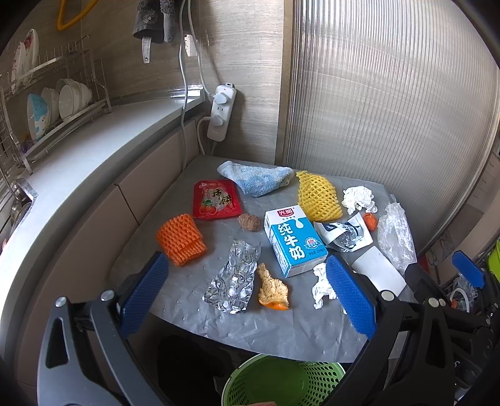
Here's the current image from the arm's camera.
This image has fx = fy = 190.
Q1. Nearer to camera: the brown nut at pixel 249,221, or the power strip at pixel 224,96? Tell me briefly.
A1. The brown nut is in front.

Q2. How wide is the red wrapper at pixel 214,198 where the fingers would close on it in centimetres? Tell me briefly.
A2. About 9.1 cm across.

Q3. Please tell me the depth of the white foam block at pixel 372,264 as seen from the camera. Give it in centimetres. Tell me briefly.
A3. Maybe 25.5 cm.

